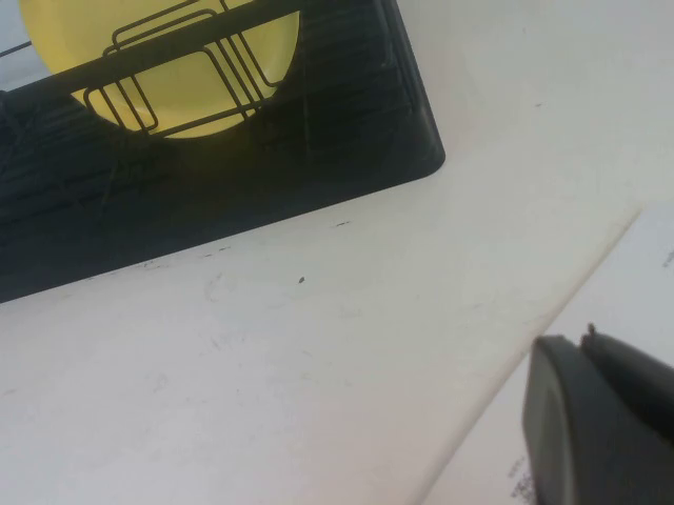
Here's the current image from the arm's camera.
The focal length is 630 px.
[INFO] camera depth of the surface at (459, 296): 12.4 inches
[INFO] the surface at (257, 157) distance to camera: 17.1 inches
[INFO] the surface at (103, 45) z-depth: 19.6 inches
[INFO] camera range to the surface at (404, 275): 13.3 inches
[INFO] depth at the white paper @ (590, 316): 11.0 inches
[INFO] Euclidean distance the surface at (103, 45) to the white paper @ (590, 316): 16.1 inches
[INFO] distance between the surface at (659, 132) and the surface at (92, 363): 13.6 inches
